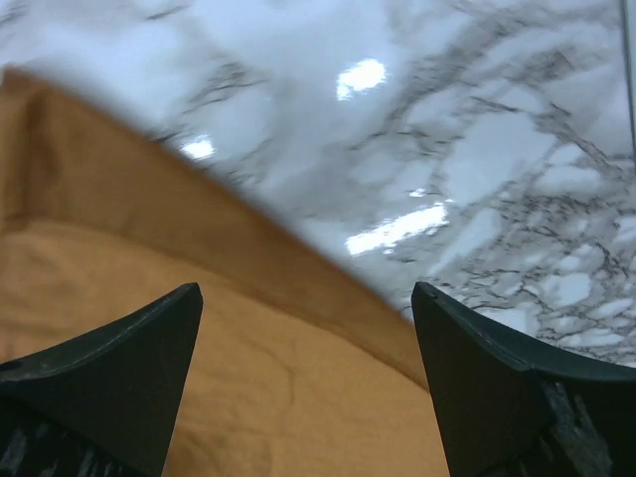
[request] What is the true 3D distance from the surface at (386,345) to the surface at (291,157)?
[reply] Around 12.5 centimeters
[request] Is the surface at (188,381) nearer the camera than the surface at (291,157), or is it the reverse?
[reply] The surface at (291,157)
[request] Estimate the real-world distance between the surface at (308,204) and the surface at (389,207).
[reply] Around 4.2 centimeters
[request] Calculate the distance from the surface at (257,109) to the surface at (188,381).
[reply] Around 16.8 centimeters
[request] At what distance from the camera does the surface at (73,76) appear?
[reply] Around 17.8 centimeters
